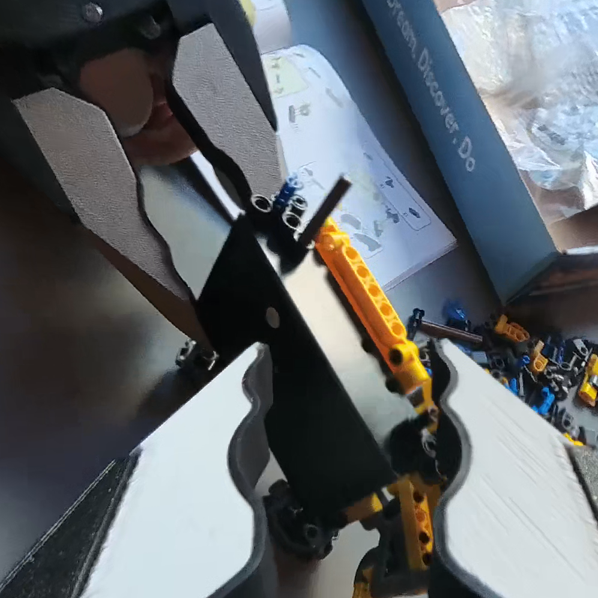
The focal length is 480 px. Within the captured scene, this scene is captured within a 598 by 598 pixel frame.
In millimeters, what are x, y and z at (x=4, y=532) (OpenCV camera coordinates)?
(-114, 95, 191)

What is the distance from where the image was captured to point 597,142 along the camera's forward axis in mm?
352

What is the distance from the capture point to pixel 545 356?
295 mm

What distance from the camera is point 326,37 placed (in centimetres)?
40.2

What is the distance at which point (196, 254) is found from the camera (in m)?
0.280

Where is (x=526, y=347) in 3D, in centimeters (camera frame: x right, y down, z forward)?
(14.4, 3.3, 28.6)

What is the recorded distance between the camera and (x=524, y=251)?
28.2cm

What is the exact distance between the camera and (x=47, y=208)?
27.4 centimetres

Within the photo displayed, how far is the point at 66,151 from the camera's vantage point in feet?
0.623

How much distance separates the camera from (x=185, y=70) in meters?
0.199

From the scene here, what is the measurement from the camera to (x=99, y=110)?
0.634ft

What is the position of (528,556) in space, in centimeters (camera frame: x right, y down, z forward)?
(3.5, 3.9, 6.2)
